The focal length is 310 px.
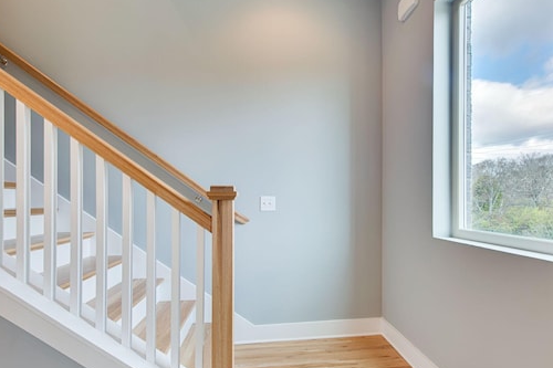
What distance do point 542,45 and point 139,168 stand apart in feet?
5.63

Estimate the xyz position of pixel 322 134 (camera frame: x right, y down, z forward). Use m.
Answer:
(0.37, -0.39, 2.50)

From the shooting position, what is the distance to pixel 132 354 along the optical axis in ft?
4.12

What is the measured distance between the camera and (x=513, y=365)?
1.21 meters

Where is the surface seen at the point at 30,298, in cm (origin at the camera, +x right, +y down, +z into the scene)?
(-95, 45, 123)

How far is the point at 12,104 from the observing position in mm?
2377

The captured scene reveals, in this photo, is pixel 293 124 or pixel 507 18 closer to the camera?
pixel 507 18

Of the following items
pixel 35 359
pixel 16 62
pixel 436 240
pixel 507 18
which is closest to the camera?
pixel 35 359

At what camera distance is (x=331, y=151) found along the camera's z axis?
250 cm

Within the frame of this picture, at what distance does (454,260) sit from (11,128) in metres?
3.07

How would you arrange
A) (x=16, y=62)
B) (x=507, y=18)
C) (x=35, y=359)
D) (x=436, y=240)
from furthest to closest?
(x=16, y=62), (x=436, y=240), (x=507, y=18), (x=35, y=359)

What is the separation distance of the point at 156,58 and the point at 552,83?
2391 millimetres

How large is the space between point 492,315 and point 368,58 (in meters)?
2.02

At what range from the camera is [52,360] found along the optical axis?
1235mm

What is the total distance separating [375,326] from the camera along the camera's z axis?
96.5 inches

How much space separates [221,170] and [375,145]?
48.6 inches

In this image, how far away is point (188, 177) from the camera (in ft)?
7.65

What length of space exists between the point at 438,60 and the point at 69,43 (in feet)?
8.29

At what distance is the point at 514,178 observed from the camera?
4.65 ft

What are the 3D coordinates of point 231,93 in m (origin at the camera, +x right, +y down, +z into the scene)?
(-0.34, -0.69, 2.47)

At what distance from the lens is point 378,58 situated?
255 centimetres

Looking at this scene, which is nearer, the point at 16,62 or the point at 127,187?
the point at 127,187

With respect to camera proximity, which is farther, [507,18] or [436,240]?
[436,240]
